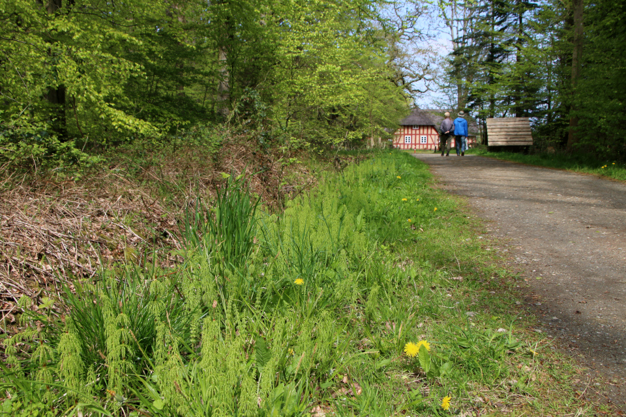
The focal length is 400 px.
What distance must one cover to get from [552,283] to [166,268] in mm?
2947

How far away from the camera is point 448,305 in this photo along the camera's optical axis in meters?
2.68

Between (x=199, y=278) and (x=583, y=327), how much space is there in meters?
2.31

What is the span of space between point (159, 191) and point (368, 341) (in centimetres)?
326

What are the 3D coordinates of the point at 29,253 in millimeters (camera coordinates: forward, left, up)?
(2914, 2074, -326)

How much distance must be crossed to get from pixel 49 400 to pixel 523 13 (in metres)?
31.7

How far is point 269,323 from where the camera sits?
7.57 ft

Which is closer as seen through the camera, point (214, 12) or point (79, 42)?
point (79, 42)

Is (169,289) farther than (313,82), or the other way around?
(313,82)

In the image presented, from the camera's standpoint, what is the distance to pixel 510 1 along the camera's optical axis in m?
26.6

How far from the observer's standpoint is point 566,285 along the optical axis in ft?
9.80

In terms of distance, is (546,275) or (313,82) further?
(313,82)

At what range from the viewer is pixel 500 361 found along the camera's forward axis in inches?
80.6

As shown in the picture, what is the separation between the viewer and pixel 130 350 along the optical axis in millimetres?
1728

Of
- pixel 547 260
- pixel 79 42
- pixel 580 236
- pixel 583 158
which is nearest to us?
pixel 547 260

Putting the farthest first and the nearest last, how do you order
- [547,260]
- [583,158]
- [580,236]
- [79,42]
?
[583,158]
[79,42]
[580,236]
[547,260]

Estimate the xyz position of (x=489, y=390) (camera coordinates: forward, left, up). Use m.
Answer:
(1.88, -0.83, -0.86)

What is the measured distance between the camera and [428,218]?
497 cm

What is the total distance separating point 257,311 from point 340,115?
13.8 metres

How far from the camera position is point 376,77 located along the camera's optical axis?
576 inches

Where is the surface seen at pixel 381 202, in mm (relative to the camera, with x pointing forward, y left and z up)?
(4996, -853, 69)

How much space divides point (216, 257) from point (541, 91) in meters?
18.2

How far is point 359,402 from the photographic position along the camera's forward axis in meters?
1.80
